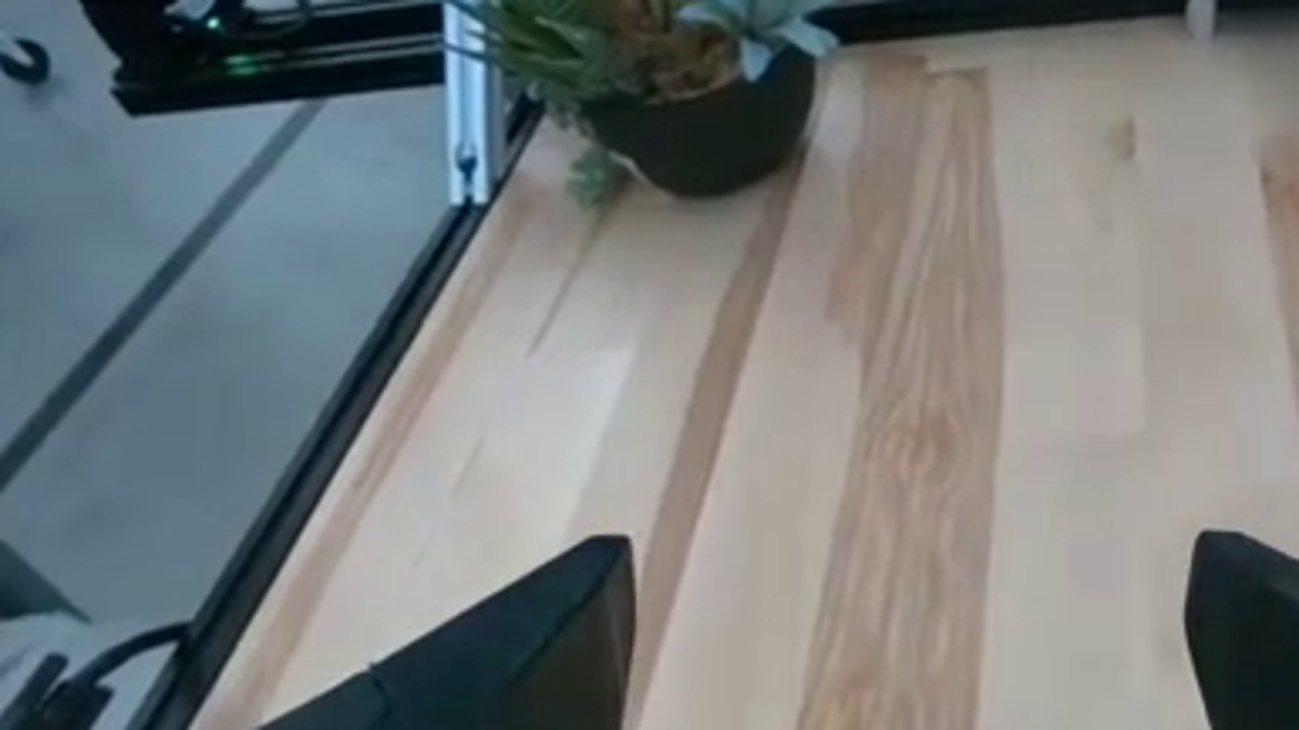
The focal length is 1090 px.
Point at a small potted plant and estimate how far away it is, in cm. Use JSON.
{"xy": [661, 48], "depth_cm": 39.7}
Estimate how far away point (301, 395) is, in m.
1.738
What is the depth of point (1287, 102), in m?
0.423
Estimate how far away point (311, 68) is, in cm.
59.4
